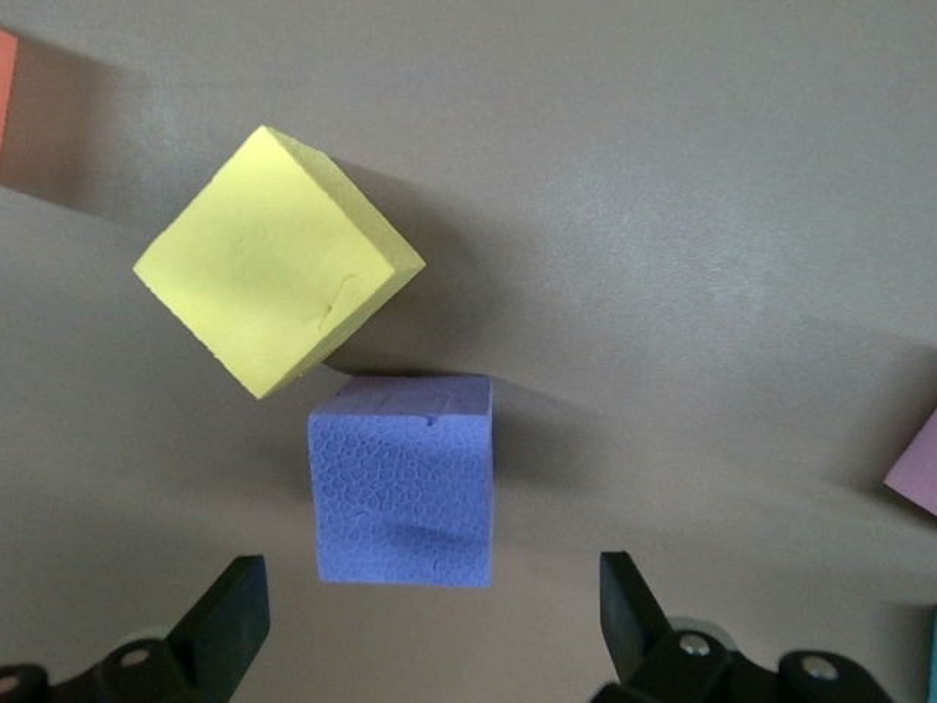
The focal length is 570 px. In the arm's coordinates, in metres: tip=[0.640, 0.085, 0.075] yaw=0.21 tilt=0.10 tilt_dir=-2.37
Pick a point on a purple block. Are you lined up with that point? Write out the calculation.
Purple block: pixel (400, 478)
Where the gripper would land: (443, 527)
Gap right in the image ≈ -0.013 m
Gap up in the image ≈ 0.017 m
Image right, in the arm's axes = (cos(yaw), sin(yaw)) = (cos(0.21), sin(0.21)) = (0.978, 0.208)
Image up, in the arm's axes = (-sin(yaw), cos(yaw)) = (-0.208, 0.978)
Move = gap right * image right + gap up * image up = -0.013 * (0.978, 0.208) + 0.017 * (-0.208, 0.978) = (-0.016, 0.014) m
Goal = tip + move = (0.640, 0.085) + (-0.016, 0.014) = (0.624, 0.099) m
Distance to move = sqrt((-0.016)^2 + 0.014^2) = 0.021 m
Lined up (within 0.02 m)? 0.021 >= 0.02, so no
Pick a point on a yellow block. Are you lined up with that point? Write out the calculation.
Yellow block: pixel (280, 261)
Where the gripper would land: (443, 527)
Gap right in the image ≈ -0.048 m
Gap up in the image ≈ 0.086 m
Image right, in the arm's axes = (cos(yaw), sin(yaw)) = (cos(0.21), sin(0.21)) = (0.978, 0.208)
Image up, in the arm's axes = (-sin(yaw), cos(yaw)) = (-0.208, 0.978)
Move = gap right * image right + gap up * image up = -0.048 * (0.978, 0.208) + 0.086 * (-0.208, 0.978) = (-0.065, 0.074) m
Goal = tip + move = (0.640, 0.085) + (-0.065, 0.074) = (0.575, 0.159) m
Distance to move = sqrt((-0.065)^2 + 0.074^2) = 0.098 m
Lined up (within 0.02 m)? 0.098 >= 0.02, so no
